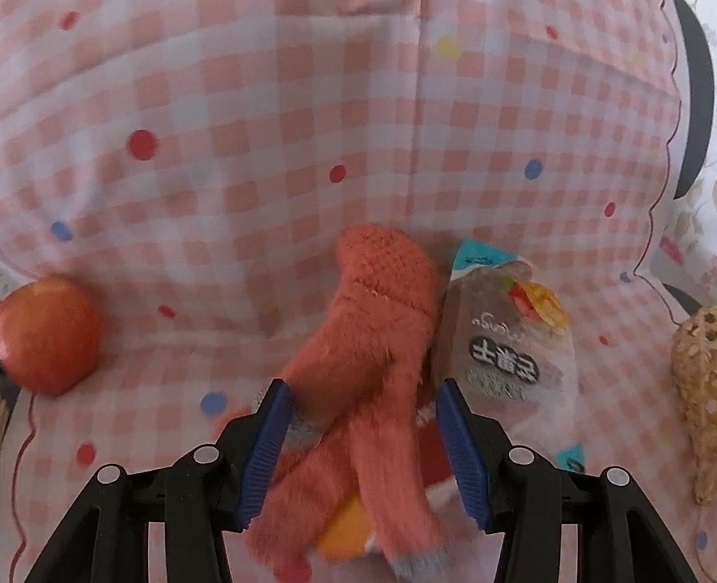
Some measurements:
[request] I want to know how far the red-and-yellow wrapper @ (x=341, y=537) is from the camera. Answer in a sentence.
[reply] The depth is 0.106 m.
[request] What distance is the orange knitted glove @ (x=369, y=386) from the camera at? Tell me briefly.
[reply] 0.119 m, roughly.
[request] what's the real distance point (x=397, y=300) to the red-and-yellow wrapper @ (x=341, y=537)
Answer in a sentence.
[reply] It comes to 0.108 m.
